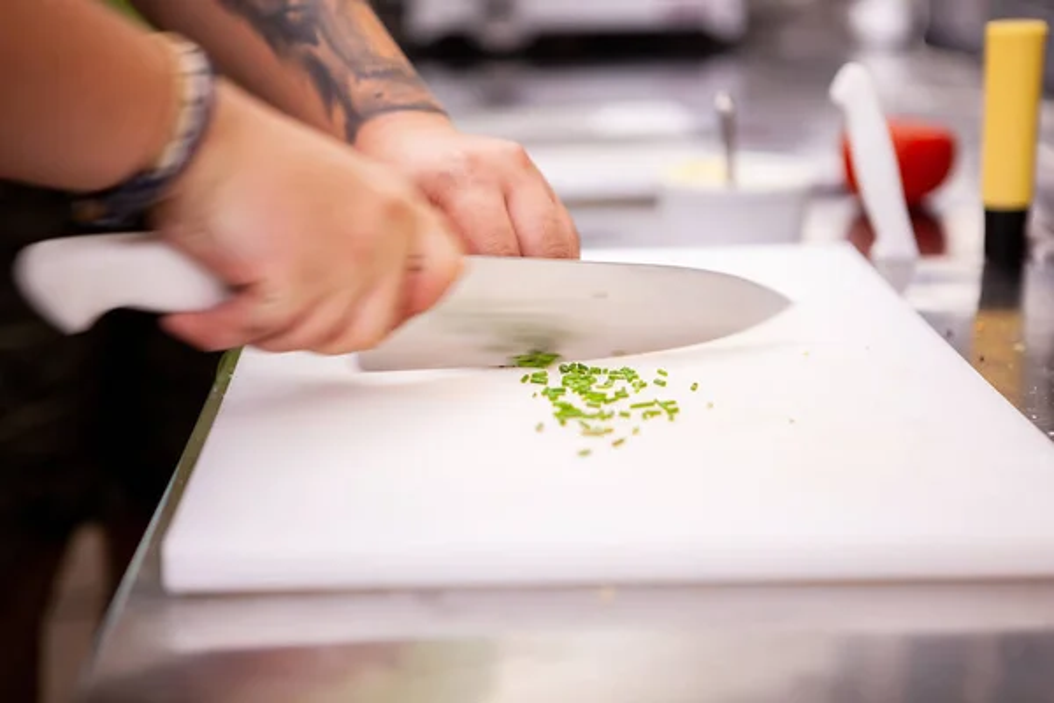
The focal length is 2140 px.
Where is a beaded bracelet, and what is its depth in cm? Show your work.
Position in the image: (173, 155)
Opposite edges: (108, 227), (211, 64)
Apparent size = sqrt((211 - 108)^2 + (227 - 64)^2) = 193 px
True size ≈ 7.9 cm
Distance from the camera = focal length * true size / apparent size = 2140 * 7.9 / 193 = 87.6 cm
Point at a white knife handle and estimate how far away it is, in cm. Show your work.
Position in the image: (111, 278)
Opposite edges: (14, 276), (227, 289)
Apparent size = sqrt((227 - 14)^2 + (289 - 276)^2) = 213 px
True size ≈ 9.1 cm
Distance from the camera = focal length * true size / apparent size = 2140 * 9.1 / 213 = 91.4 cm
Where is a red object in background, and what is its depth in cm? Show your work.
Position in the image: (914, 157)
Opposite edges: (844, 164), (954, 152)
Apparent size = sqrt((954 - 844)^2 + (164 - 152)^2) = 111 px
True size ≈ 7.3 cm
Distance from the camera = focal length * true size / apparent size = 2140 * 7.3 / 111 = 140.7 cm
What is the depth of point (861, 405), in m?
0.959
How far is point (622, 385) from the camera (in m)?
0.997
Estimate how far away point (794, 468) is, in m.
0.890
